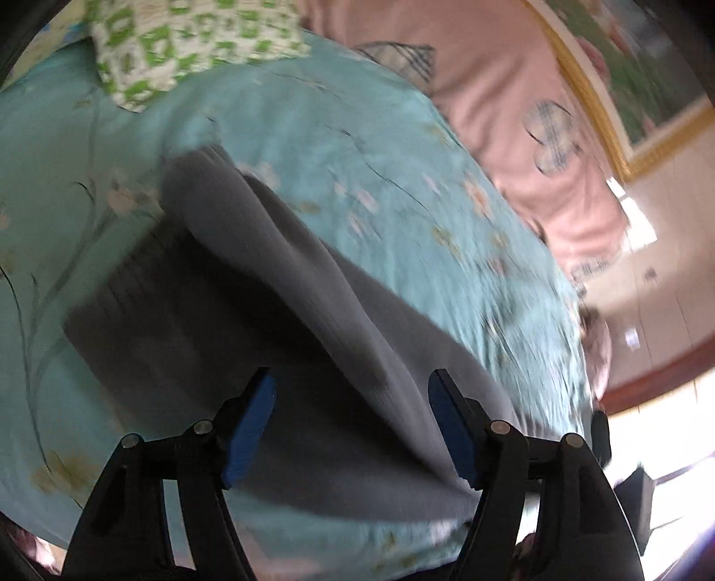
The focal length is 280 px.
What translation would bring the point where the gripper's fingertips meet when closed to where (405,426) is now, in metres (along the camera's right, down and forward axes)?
(0.031, 0.038, 0.017)

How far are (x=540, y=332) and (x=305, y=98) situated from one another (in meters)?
0.576

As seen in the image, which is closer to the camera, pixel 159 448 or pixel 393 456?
pixel 159 448

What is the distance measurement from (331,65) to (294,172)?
31.9 centimetres

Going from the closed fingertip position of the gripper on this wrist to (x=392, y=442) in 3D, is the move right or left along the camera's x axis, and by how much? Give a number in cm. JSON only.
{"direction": "right", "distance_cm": 2.8}

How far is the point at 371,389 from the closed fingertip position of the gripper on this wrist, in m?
0.017

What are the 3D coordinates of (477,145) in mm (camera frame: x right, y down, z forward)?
(287, -355, 513)

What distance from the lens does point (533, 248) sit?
62.4 cm

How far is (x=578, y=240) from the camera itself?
2.148ft

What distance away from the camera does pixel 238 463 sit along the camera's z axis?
0.067 metres

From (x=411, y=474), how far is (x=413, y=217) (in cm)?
28.6

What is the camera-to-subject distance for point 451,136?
0.499m

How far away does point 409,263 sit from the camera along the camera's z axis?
0.295 meters

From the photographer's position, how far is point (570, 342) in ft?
1.879

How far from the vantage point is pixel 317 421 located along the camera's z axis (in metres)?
0.160

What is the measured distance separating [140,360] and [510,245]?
628 mm

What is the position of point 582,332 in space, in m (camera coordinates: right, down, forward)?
(1.300, 0.174, 1.148)

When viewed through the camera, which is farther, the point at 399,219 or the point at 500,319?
the point at 500,319

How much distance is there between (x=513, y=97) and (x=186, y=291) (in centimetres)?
65.5

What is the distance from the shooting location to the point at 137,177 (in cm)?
14.7

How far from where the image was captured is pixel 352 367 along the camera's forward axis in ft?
0.444

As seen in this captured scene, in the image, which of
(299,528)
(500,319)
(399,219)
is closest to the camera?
(299,528)

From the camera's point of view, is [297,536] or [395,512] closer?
[297,536]

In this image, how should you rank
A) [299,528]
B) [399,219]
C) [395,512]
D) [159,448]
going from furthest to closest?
1. [399,219]
2. [395,512]
3. [299,528]
4. [159,448]

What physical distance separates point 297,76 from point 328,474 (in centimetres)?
49.1

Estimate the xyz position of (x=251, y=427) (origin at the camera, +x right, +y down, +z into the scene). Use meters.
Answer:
(-0.034, 0.042, 0.081)

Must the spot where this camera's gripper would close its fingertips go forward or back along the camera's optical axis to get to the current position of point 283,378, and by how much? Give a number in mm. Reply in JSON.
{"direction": "forward", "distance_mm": 27}
